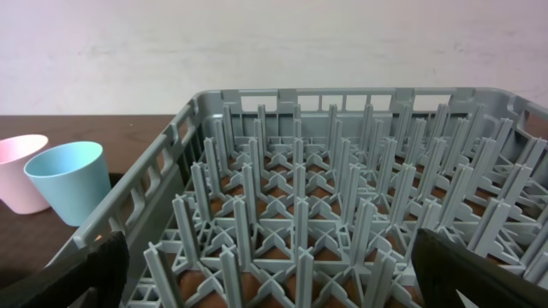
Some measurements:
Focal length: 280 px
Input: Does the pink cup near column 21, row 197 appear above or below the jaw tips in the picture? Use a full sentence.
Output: In the picture, the pink cup near column 21, row 197 is above the jaw tips.
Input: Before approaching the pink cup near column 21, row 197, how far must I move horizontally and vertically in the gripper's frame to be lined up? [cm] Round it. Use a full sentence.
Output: In the gripper's frame, pointing the fingers straight at the pink cup near column 21, row 197 calls for a shift of 30 cm to the left and 11 cm down.
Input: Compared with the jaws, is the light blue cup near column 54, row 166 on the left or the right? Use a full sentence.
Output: Aligning the TCP with the light blue cup near column 54, row 166 requires a shift to the left.
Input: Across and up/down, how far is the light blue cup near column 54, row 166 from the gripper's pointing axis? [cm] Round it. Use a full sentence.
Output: Aligning the claw with the light blue cup near column 54, row 166 in the gripper's own frame takes 26 cm to the left and 8 cm down.
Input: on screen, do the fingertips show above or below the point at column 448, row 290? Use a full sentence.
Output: The fingertips appear above the point at column 448, row 290 in the image.
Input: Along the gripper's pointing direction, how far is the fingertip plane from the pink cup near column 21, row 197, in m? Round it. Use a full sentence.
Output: The along-axis distance from the fingertips to the pink cup near column 21, row 197 works out to 0.20 m.
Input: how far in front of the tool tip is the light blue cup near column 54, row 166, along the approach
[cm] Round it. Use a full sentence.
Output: Projected onto the approach axis, the distance from the fingertips to the light blue cup near column 54, row 166 comes to 22 cm.
